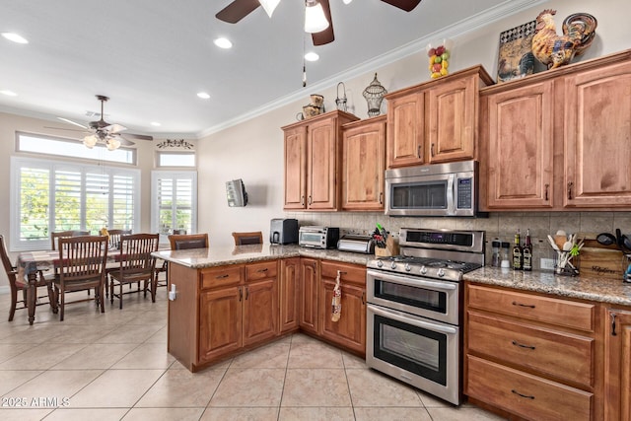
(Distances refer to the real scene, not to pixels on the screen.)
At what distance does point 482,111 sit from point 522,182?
2.04ft

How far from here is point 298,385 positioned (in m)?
2.26

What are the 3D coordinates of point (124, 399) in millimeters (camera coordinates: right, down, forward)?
(-1346, 1335, 2053)

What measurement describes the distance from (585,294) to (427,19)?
2.43 meters

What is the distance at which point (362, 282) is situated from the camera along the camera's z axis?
2615mm

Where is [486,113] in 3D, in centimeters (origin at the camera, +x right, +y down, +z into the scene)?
(132, -74, 224)

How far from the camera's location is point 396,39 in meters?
2.89

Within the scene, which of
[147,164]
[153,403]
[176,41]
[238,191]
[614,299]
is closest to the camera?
[614,299]

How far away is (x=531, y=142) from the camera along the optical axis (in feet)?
6.69

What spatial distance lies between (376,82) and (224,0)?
65.2 inches

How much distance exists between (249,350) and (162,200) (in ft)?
15.4

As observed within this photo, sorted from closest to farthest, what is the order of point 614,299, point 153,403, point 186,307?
point 614,299 → point 153,403 → point 186,307

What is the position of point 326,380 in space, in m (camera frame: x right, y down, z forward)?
(0.09, 1.36, 2.33)

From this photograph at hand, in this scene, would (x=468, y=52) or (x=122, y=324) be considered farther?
(x=122, y=324)

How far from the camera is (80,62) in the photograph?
3.35 m

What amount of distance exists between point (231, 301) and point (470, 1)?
3.22 m

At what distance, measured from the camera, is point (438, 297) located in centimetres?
210

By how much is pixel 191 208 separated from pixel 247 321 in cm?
430

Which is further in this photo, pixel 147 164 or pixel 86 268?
pixel 147 164

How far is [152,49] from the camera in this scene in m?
3.08

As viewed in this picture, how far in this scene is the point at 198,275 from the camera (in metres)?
2.34

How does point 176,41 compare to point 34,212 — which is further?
point 34,212

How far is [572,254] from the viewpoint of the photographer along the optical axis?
1.98m
